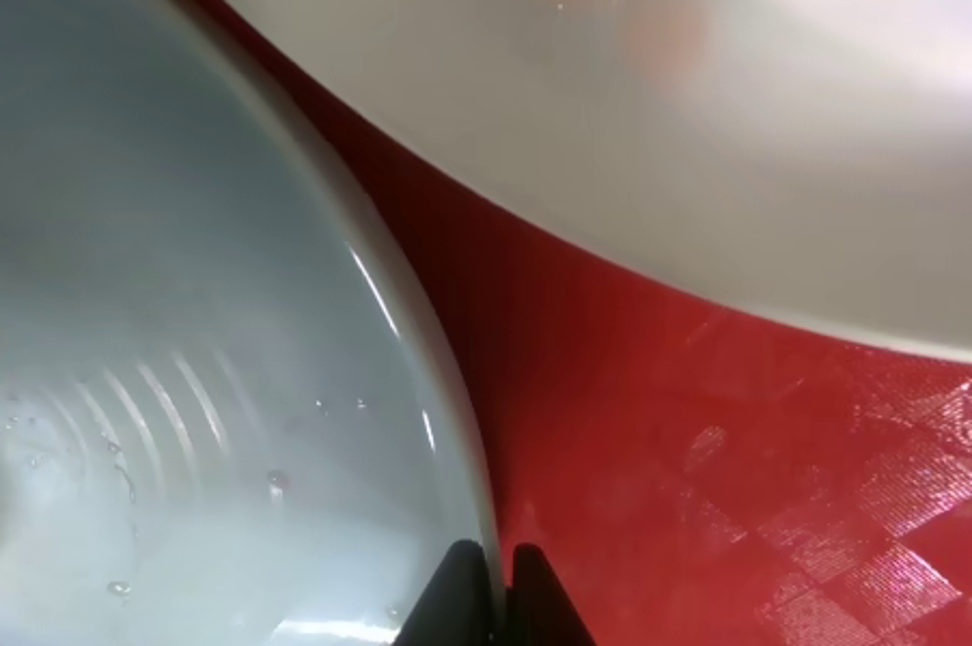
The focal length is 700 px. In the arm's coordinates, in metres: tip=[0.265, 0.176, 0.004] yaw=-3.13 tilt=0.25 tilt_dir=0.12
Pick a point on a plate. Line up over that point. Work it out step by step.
Plate: at (848, 128)
Spot straight below the gripper: (510, 524)
Gap right in the picture ≈ 0.033 m
Gap up in the picture ≈ 0.061 m
Picture right, in the arm's axes = (cos(yaw), sin(yaw)) = (cos(-3.13), sin(-3.13)) = (-1.000, -0.012)
Picture up, in the arm's axes = (-sin(yaw), cos(yaw)) = (0.012, -1.000)
Move = gap right × picture right + gap up × picture up = 0.033 × (-1.000, -0.012) + 0.061 × (0.012, -1.000) = (-0.032, -0.061) m
New position = tip + move = (0.265, 0.176) + (-0.032, -0.061) = (0.233, 0.115) m
Distance to move = √((-0.032)² + (-0.061)²) = 0.069 m
Lined up to begin with (within 0.02 m)? 0.069 ≥ 0.02, so no
